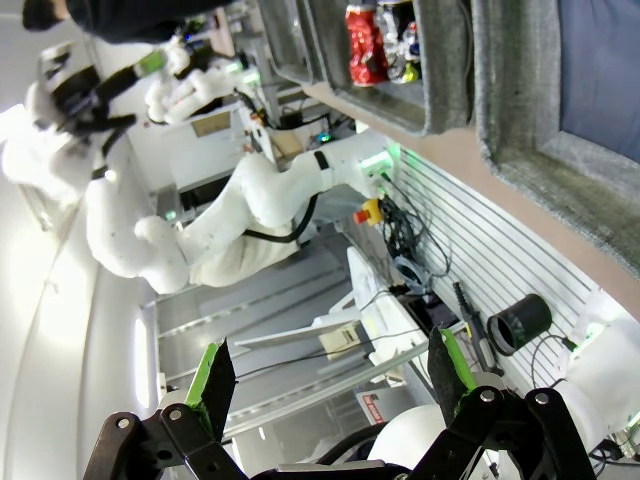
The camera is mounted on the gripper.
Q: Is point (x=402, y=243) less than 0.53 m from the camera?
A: no
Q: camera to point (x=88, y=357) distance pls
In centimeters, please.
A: around 207.5 cm
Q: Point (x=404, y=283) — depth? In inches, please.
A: around 44.6 in
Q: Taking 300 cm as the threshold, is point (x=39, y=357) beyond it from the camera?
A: no
